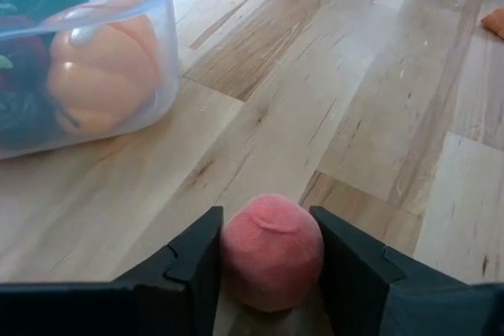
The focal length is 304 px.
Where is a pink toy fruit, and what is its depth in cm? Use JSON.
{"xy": [272, 252], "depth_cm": 7.9}
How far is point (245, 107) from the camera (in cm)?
13.9
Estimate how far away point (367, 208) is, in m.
0.112
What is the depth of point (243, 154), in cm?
12.5
